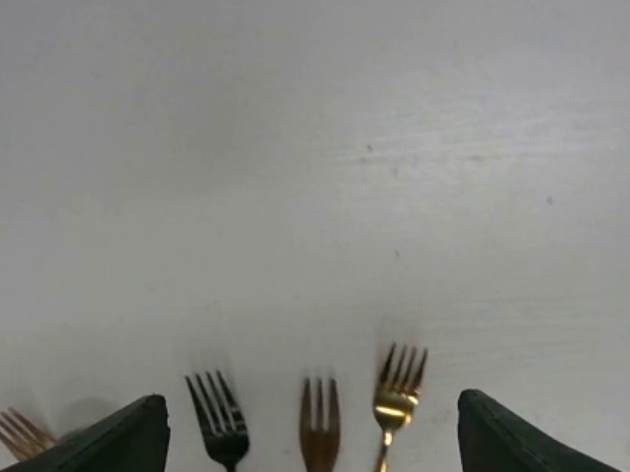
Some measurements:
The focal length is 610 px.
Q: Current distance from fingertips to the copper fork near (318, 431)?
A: 20.5 centimeters
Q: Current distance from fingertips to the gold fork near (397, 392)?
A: 20.1 centimeters
